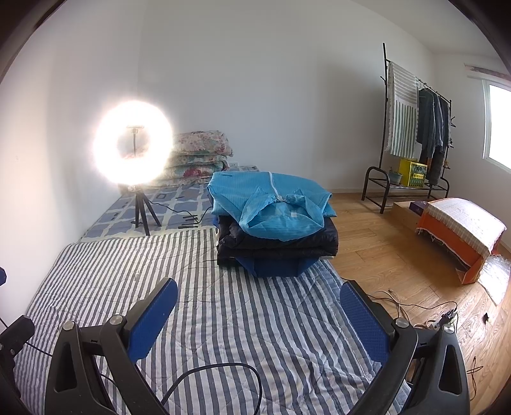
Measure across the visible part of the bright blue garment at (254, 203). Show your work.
True span ≈ 33.4 cm
Endpoints: (212, 197), (330, 215)
Span in pixels = √((330 − 212)² + (215 − 197)²) = 119 px
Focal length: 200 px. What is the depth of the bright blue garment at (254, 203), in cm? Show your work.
Depth = focal length × true span / span in pixels = 200 × 33.4 / 119 = 56.1 cm
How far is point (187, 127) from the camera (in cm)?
148.9
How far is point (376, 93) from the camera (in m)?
1.505
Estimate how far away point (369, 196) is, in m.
1.839
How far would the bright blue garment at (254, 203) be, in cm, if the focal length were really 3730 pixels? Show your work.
Depth = focal length × true span / span in pixels = 3730 × 33.4 / 119 = 1046.9 cm
